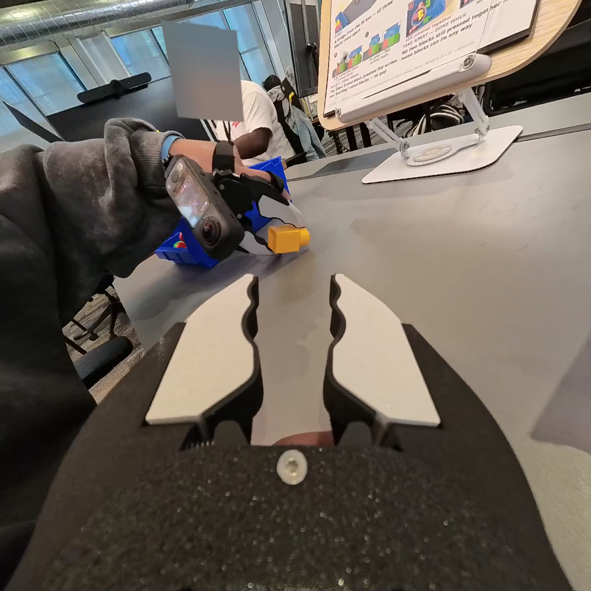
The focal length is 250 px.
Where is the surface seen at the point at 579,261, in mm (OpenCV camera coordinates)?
(214, -25, 187)

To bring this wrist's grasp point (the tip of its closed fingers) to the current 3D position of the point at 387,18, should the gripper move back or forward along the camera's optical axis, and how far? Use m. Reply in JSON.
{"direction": "forward", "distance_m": 0.204}

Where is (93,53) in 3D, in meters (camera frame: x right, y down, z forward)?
(-2.944, -3.532, 3.612)

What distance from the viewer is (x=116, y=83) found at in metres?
2.95

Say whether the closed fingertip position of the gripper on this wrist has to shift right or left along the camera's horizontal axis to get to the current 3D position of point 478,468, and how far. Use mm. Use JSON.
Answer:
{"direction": "right", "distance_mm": 39}

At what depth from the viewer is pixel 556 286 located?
0.18 metres

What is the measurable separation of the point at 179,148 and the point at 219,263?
8.39 inches

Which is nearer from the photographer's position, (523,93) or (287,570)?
(287,570)

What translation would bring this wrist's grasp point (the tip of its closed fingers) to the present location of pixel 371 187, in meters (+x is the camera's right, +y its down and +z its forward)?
(0.146, -0.197, 0.331)

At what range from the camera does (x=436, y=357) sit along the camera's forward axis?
7.9cm

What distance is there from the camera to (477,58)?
27.1cm

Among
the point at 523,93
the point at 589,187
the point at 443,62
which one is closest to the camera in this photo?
the point at 589,187

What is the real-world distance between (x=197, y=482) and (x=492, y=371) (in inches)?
6.98

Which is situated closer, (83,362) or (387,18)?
(387,18)

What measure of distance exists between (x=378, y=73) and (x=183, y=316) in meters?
0.47

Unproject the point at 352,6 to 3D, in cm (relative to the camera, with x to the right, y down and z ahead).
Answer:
(8.9, -44.7, 38.4)

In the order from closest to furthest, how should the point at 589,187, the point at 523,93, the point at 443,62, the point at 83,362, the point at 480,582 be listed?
the point at 480,582 → the point at 589,187 → the point at 443,62 → the point at 83,362 → the point at 523,93

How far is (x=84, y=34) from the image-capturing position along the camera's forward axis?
3.48 metres

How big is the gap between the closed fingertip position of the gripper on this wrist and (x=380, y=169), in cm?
49.1

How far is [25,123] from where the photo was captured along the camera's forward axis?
947mm

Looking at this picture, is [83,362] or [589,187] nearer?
[589,187]

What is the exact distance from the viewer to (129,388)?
0.07 m

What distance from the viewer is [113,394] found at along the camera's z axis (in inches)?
2.62

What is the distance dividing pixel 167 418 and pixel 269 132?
1.51m

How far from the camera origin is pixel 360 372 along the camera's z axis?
0.07m

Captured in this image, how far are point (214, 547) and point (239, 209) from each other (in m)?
0.31

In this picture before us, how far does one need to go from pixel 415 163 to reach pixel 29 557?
0.57 metres
